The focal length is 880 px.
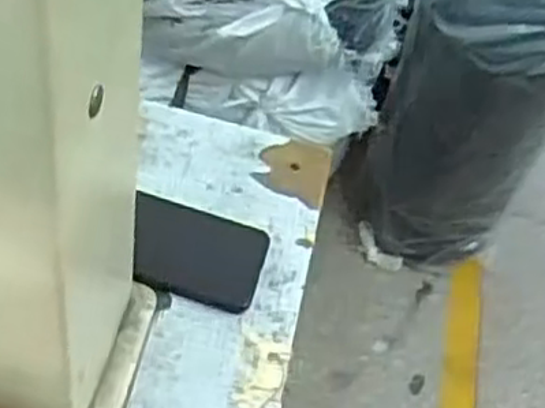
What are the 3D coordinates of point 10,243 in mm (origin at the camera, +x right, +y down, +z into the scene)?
(-140, 21, 461)

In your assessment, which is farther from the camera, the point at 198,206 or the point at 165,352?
the point at 198,206

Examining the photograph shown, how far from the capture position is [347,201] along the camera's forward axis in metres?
1.681

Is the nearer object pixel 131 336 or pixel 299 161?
pixel 131 336

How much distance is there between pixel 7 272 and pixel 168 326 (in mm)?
267

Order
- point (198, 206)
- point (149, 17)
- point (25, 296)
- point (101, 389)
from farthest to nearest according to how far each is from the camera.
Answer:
1. point (149, 17)
2. point (198, 206)
3. point (101, 389)
4. point (25, 296)

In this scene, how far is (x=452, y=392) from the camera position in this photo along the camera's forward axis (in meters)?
1.570

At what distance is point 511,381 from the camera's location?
5.203 ft

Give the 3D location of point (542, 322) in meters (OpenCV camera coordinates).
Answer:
(0.491, 0.215, 1.661)

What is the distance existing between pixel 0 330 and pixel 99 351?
17.3 centimetres

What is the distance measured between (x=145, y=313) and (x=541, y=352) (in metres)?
1.073

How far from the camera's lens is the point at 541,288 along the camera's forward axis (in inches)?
67.78

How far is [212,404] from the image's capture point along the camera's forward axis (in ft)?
2.285

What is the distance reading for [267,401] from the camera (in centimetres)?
70.6

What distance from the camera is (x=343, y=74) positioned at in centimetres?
138.0

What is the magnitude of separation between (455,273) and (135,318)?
3.444ft

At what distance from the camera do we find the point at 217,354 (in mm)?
723

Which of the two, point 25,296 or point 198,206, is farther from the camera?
point 198,206

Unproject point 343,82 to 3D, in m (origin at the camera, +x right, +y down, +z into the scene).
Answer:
(0.112, -0.194, 1.396)

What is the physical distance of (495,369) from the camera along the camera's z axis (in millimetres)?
1599

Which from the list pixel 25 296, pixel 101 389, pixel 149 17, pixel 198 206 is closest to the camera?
pixel 25 296

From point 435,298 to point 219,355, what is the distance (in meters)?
0.995

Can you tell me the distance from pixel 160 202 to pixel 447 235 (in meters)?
0.930
